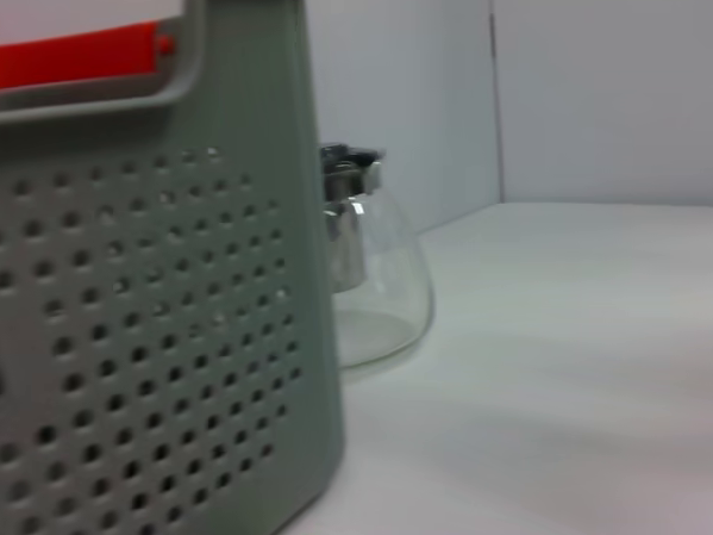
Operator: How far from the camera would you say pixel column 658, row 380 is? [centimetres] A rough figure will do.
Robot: 36 centimetres.
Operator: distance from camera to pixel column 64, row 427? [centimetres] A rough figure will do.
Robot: 19 centimetres.
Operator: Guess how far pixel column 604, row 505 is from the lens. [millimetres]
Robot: 267 millimetres.
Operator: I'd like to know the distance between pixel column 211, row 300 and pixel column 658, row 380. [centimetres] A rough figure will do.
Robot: 24 centimetres.
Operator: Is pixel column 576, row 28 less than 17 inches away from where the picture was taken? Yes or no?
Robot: No.
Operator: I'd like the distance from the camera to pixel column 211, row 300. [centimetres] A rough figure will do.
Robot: 22 centimetres.
